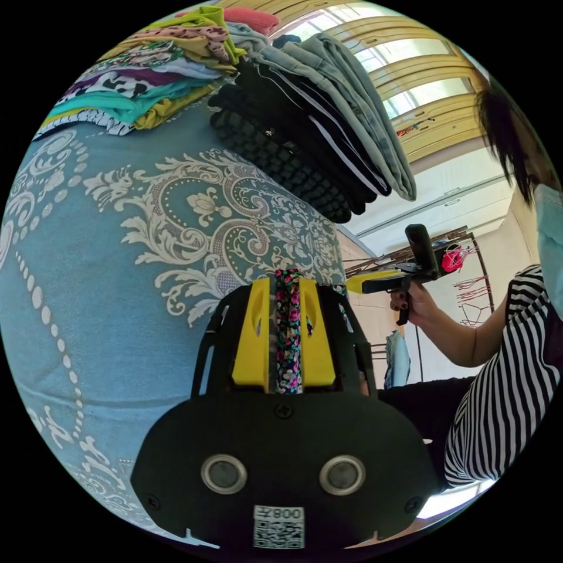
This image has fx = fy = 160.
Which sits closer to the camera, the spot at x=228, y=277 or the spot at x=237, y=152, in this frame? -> The spot at x=228, y=277.
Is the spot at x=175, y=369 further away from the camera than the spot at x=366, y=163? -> No.
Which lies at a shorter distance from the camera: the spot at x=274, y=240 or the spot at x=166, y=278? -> The spot at x=166, y=278.
